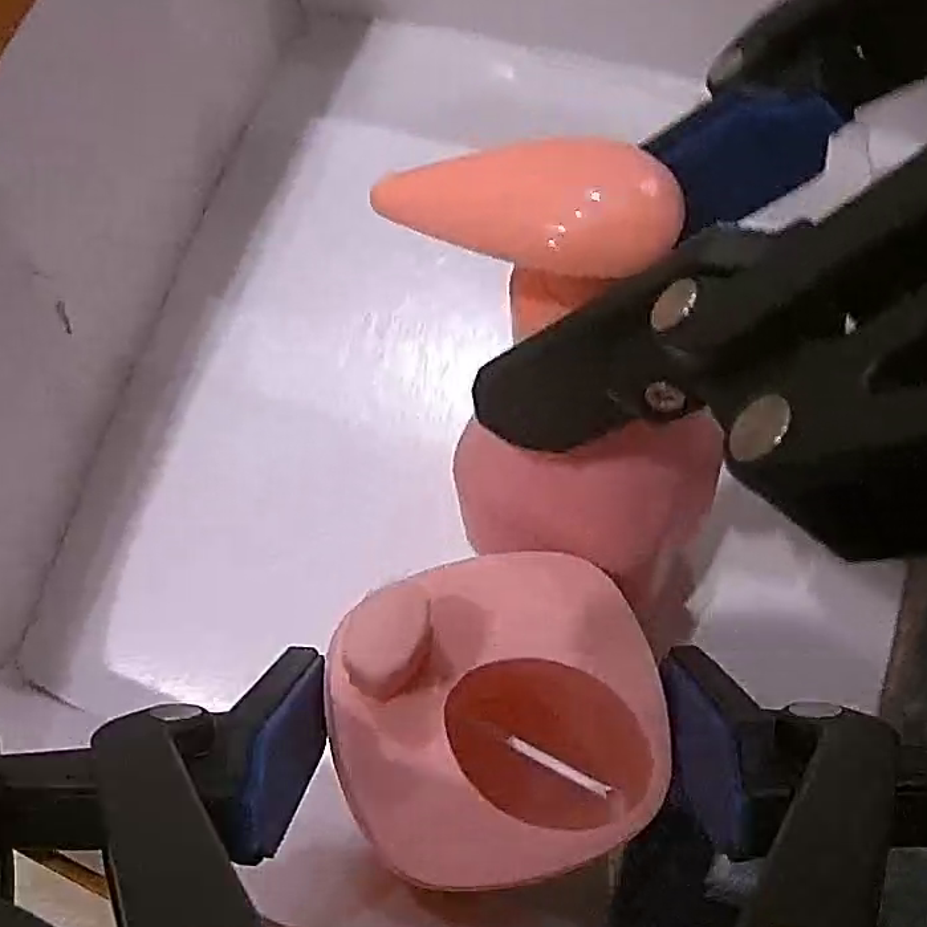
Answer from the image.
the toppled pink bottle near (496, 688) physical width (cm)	5
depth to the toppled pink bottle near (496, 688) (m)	0.13
